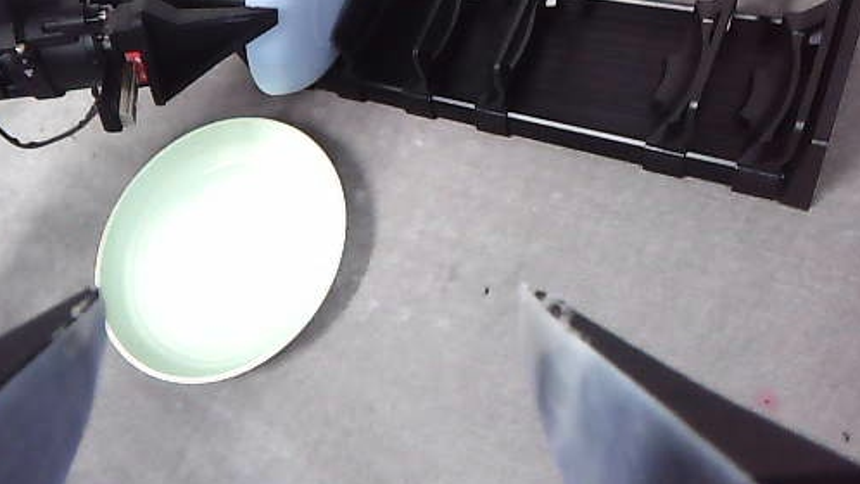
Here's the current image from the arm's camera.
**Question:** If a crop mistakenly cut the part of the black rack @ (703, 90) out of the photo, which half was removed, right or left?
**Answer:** right

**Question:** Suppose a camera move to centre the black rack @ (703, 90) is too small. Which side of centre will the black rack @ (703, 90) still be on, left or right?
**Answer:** right

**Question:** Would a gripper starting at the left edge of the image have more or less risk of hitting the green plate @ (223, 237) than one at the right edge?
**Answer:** more

